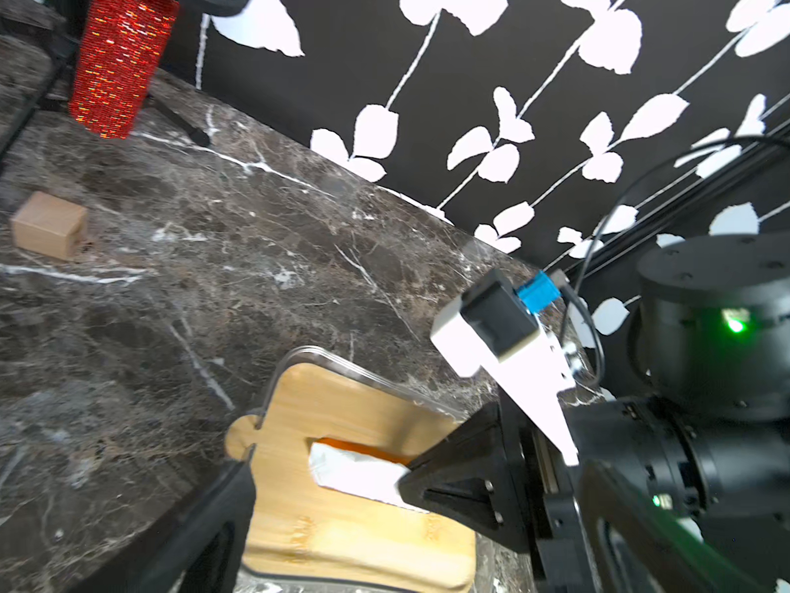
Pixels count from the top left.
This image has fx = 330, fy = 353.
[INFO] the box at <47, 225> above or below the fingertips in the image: above
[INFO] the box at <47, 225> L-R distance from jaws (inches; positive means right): -10
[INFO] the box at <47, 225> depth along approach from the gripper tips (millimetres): 165
